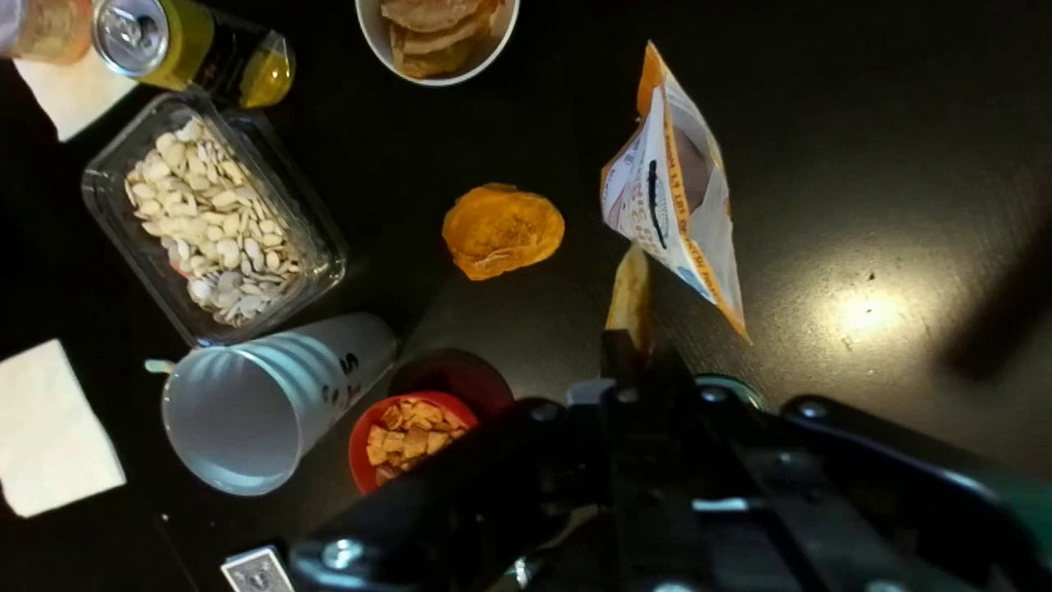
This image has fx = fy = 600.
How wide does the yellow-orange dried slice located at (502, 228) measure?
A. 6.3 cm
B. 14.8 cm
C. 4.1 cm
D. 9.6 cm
D
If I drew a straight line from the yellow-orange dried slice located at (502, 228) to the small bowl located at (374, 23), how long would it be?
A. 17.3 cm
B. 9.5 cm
A
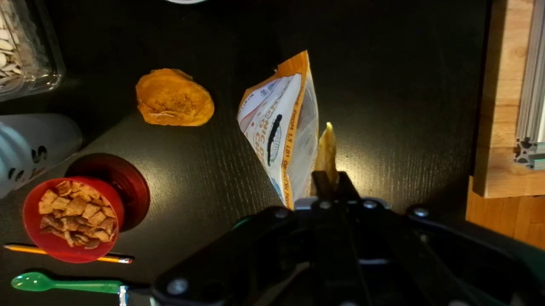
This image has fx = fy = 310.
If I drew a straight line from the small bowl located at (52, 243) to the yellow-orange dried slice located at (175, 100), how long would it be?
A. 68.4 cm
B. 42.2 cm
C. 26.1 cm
C
